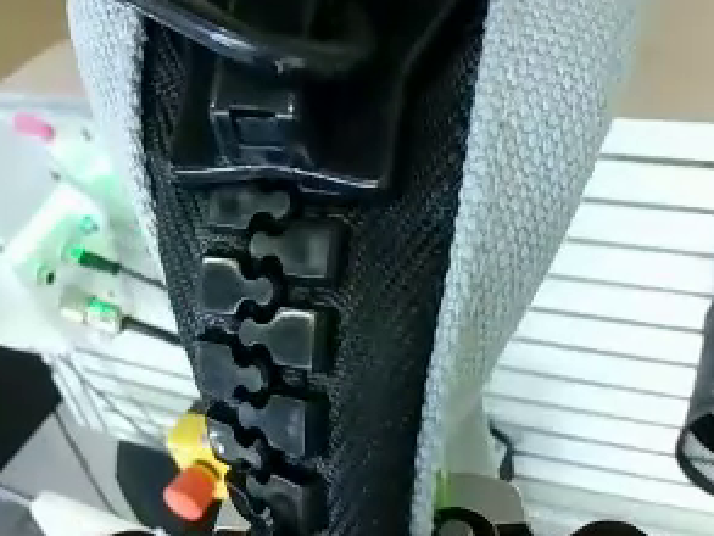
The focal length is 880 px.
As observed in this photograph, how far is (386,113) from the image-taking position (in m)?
0.077

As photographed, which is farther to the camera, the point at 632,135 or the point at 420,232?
the point at 632,135

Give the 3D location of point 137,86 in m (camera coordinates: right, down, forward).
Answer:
(-0.022, -0.018, 0.085)

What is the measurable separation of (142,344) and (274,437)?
736mm

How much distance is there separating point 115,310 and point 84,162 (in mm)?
119

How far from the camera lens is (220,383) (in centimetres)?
8.2

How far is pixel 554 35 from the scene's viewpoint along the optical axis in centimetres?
8.1

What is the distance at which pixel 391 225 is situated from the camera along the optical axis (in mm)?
78

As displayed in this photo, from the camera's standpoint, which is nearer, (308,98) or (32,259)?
(308,98)

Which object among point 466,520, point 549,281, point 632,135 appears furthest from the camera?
point 549,281

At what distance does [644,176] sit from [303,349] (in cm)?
43.2

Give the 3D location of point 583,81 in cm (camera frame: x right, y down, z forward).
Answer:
(2.2, -1.8, 8.3)

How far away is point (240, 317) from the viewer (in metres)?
0.080

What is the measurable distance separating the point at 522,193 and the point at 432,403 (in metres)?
0.022

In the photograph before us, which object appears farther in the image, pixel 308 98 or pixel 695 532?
pixel 695 532

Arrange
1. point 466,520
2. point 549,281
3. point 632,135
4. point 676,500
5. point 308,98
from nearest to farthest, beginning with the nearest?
point 308,98
point 466,520
point 632,135
point 549,281
point 676,500

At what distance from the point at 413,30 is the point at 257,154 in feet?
0.060

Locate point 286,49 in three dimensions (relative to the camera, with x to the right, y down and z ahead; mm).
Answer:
(-6, -19, 76)

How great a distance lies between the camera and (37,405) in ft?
7.527

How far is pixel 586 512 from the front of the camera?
671mm

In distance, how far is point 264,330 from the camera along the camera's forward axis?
0.257 ft

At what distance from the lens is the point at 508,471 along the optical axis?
2.217 ft
